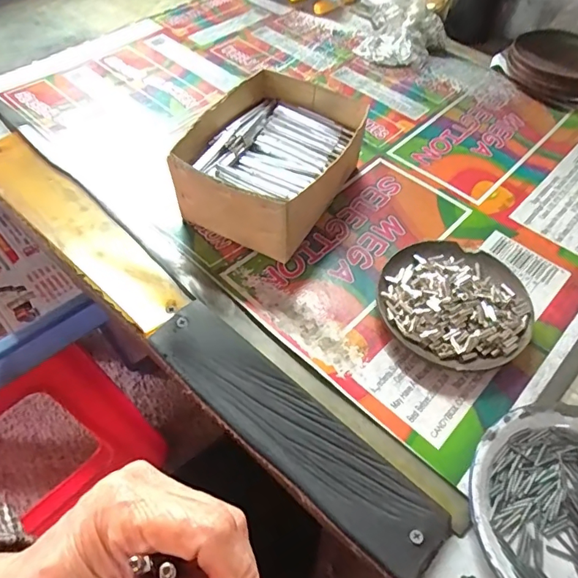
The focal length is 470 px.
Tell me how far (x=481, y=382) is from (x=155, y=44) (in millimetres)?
547

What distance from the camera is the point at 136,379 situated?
1033 mm

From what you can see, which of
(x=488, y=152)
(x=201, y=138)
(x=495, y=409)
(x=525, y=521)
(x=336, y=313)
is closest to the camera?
(x=525, y=521)

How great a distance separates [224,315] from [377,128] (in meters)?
0.278

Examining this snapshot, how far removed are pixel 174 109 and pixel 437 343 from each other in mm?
381

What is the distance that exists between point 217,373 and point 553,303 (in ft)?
0.893

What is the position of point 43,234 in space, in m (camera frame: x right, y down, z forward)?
(-0.209, -0.047, 0.401)

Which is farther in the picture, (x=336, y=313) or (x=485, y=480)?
(x=336, y=313)

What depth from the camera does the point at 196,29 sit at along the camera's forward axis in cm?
61.8

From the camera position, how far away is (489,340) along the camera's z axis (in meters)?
0.339

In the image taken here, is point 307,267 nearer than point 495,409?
No

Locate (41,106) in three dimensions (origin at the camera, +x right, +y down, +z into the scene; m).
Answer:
(-0.270, -0.200, 0.515)

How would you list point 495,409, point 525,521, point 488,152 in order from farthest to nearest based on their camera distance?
point 488,152
point 495,409
point 525,521

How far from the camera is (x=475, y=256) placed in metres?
0.388

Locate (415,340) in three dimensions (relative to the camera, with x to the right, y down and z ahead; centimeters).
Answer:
(9.2, 3.8, 34.3)

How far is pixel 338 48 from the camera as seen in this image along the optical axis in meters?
0.599

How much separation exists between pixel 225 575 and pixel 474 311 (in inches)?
9.92

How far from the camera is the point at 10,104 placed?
52.3 cm

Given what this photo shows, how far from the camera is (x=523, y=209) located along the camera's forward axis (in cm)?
44.0

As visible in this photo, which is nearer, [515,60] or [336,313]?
[336,313]

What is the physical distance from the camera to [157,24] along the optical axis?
0.613m

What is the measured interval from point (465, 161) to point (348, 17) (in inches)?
12.02

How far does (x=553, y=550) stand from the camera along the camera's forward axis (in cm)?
27.6
